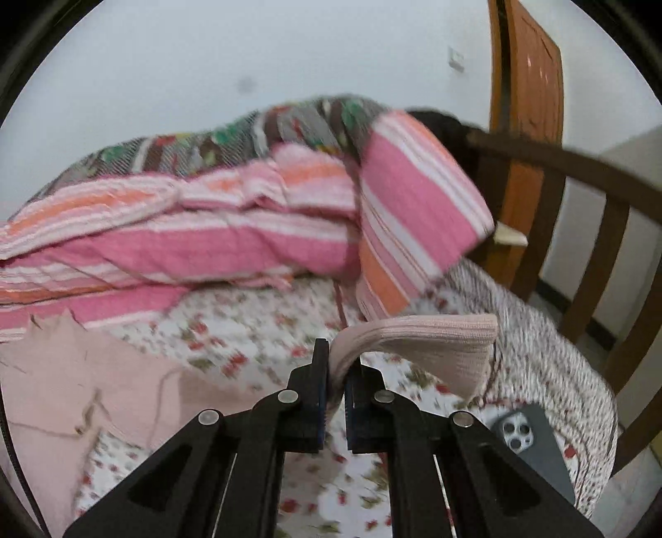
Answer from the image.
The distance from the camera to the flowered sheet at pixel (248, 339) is 30.6 centimetres.
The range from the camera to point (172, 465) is 4.1 centimetres.
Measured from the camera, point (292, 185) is 36.8 centimetres away.
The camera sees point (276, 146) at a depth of 40.3 centimetres.
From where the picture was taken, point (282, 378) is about 25.6 centimetres away.
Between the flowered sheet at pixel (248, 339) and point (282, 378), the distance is 8.1 centimetres.
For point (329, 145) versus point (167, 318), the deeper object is point (329, 145).
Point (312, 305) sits 38.8 centimetres from the camera.
